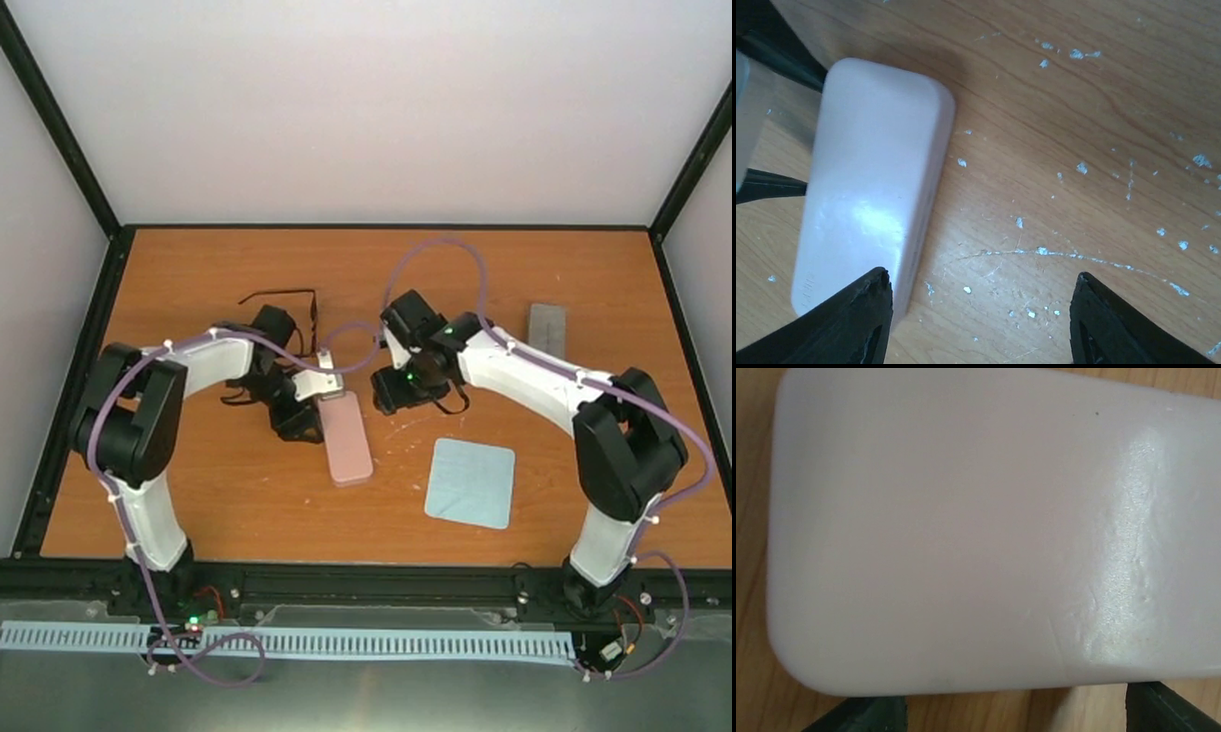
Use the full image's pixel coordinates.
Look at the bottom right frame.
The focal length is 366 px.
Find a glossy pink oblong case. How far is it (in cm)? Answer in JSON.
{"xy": [995, 526], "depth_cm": 7.2}
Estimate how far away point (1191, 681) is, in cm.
12.1
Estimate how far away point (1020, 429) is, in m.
0.07
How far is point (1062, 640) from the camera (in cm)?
7.5
